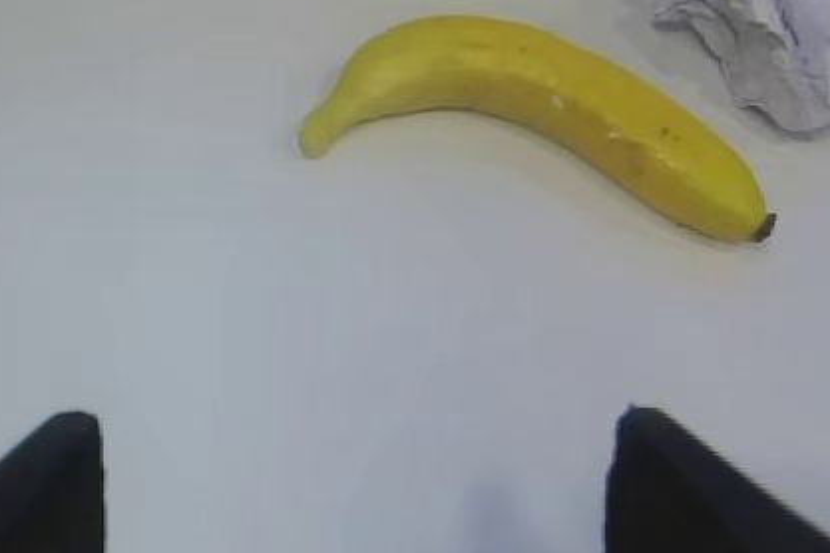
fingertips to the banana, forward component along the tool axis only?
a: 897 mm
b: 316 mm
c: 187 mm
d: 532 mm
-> b: 316 mm
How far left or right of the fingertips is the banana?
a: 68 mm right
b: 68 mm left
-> a: 68 mm right
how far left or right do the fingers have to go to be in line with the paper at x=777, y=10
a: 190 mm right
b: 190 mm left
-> a: 190 mm right
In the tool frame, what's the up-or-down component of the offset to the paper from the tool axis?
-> 4 mm up
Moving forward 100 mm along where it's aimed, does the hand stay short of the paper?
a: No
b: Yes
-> b: Yes
